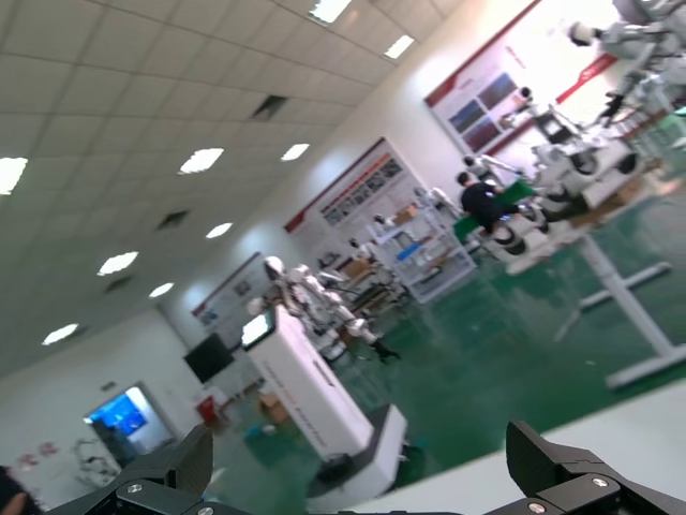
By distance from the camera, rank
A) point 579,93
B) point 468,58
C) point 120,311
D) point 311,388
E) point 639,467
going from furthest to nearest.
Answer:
point 120,311 > point 468,58 > point 579,93 > point 311,388 > point 639,467

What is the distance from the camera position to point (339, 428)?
7.242 feet

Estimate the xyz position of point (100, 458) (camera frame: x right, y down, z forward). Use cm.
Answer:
(-376.9, 305.8, 638.8)

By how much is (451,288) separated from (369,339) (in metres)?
3.205

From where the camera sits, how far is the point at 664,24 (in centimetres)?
230.9

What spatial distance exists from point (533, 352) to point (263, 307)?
5.884 ft

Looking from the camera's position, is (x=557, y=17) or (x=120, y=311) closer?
(x=557, y=17)

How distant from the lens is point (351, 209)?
6765mm

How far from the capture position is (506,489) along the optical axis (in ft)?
2.061

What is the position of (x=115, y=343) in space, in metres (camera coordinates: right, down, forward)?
(-3.833, 1.400, 6.948)

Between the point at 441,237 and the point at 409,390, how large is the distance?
2648mm

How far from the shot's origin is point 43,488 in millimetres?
6177

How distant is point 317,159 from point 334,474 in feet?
18.137

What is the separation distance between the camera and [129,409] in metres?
6.583

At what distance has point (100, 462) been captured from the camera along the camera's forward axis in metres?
6.372

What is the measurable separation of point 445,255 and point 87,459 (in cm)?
619.0

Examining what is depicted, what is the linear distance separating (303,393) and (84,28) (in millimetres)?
2864

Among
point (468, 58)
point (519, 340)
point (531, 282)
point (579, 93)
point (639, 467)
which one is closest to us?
point (639, 467)

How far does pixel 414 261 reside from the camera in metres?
5.831

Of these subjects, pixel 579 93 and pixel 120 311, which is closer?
pixel 579 93

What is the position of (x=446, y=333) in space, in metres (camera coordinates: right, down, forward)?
(1.019, 0.737, 4.230)

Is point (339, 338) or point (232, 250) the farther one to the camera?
point (232, 250)

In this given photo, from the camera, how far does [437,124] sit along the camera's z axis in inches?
246.54
